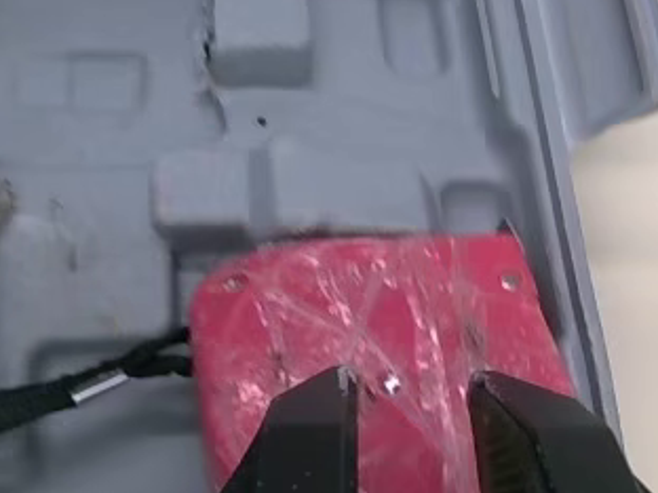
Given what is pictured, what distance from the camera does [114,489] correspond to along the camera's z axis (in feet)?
0.43

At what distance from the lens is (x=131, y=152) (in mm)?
156

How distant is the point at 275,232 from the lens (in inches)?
5.61

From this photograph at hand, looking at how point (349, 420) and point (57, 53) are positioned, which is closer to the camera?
point (349, 420)

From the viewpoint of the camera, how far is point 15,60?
0.530 ft

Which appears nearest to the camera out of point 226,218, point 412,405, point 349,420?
point 349,420

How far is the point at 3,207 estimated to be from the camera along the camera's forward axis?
14.3 centimetres

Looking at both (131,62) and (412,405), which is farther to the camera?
(131,62)

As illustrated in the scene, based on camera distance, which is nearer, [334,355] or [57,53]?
[334,355]

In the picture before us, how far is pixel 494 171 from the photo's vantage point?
16.0cm

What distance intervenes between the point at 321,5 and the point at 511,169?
0.05 m

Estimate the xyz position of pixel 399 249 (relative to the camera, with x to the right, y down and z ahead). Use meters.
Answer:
(0.011, 0.001, 0.133)

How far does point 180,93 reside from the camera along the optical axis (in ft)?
0.54

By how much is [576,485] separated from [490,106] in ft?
0.35

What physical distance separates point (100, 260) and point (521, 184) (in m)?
0.08

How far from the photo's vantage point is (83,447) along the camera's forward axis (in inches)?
5.24

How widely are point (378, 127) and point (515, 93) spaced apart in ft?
0.09

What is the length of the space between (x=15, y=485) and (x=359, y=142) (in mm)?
86

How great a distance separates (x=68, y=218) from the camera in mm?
148

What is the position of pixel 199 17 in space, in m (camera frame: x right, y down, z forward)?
(-0.026, -0.046, 0.171)

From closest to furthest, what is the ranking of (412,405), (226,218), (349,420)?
(349,420) < (412,405) < (226,218)

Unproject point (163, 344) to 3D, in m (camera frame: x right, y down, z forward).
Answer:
(-0.027, 0.016, 0.135)
